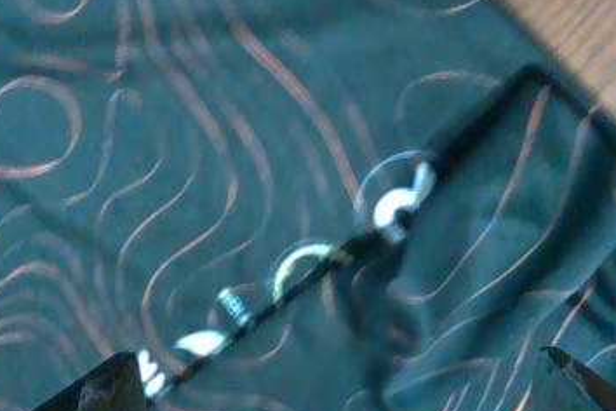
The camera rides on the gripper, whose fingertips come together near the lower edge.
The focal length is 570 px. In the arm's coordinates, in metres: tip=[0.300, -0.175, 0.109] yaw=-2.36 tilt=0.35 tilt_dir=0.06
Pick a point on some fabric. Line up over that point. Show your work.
Fabric: at (204, 40)
Going straight down, the gripper lands at: (421, 222)
Offset right in the picture: about -0.084 m
Offset up in the picture: about 0.065 m
Picture right, in the arm's axes = (cos(yaw), sin(yaw)) = (cos(-2.36), sin(-2.36)) = (-0.710, -0.704)
Picture up, in the arm's axes = (-sin(yaw), cos(yaw)) = (0.704, -0.710)
Move = offset right * picture right + offset up * picture up = -0.084 * (-0.710, -0.704) + 0.065 * (0.704, -0.710) = (0.105, 0.013) m
Goal = tip + move = (0.300, -0.175) + (0.105, 0.013) = (0.405, -0.162) m
Distance to move = sqrt(0.105^2 + 0.013^2) = 0.106 m
Lined up before the move (within 0.02 m)? 0.106 >= 0.02, so no
